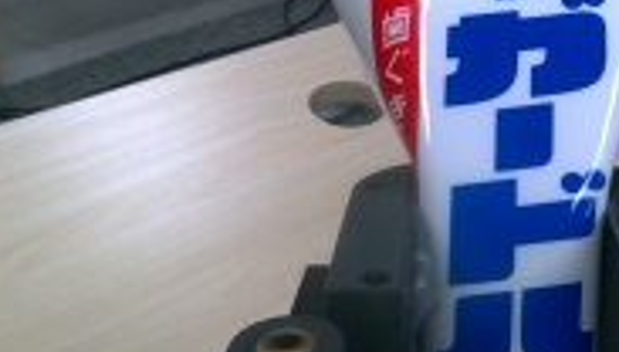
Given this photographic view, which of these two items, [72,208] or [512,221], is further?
[72,208]

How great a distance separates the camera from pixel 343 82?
488 mm

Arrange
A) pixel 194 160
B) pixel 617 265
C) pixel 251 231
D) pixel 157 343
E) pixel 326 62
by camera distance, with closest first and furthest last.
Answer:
1. pixel 617 265
2. pixel 157 343
3. pixel 251 231
4. pixel 194 160
5. pixel 326 62

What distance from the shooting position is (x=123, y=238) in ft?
1.255

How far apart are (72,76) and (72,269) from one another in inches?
54.73

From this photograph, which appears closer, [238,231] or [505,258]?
[505,258]

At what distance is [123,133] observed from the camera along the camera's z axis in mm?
444

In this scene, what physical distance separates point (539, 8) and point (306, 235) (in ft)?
1.008

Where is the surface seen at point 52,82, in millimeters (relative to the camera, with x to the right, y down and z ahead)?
(-528, -195, 1650)

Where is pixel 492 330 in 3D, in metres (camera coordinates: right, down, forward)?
(0.022, 0.019, 0.088)

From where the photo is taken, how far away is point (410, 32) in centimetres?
8.6

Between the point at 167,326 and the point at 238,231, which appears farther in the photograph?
the point at 238,231

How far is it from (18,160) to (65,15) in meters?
1.325

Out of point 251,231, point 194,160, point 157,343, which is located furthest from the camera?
point 194,160

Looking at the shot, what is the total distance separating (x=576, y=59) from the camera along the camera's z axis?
8.3 cm

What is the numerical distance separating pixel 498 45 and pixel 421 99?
11 mm

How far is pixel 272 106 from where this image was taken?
46.6cm

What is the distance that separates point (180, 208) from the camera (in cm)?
39.9

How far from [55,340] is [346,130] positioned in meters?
0.199

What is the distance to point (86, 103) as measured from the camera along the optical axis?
1.518ft

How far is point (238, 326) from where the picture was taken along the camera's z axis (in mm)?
343

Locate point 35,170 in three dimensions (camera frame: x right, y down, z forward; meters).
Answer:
(-0.142, -0.003, 0.418)
